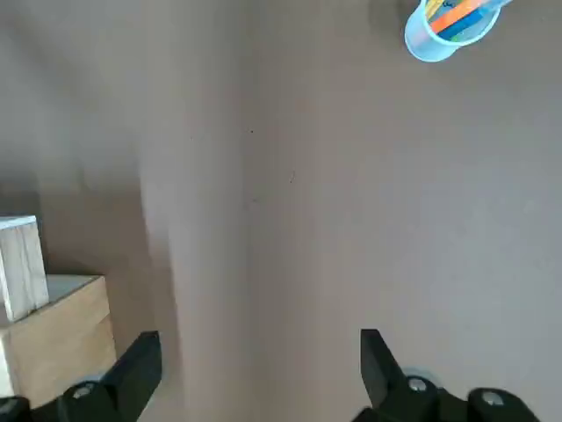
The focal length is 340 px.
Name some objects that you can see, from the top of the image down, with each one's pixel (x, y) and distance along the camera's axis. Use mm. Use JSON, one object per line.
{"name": "blue marker", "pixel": [474, 17], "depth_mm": 405}
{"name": "light blue cup", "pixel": [425, 45], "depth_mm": 447}
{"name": "wooden box", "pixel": [69, 339], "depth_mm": 538}

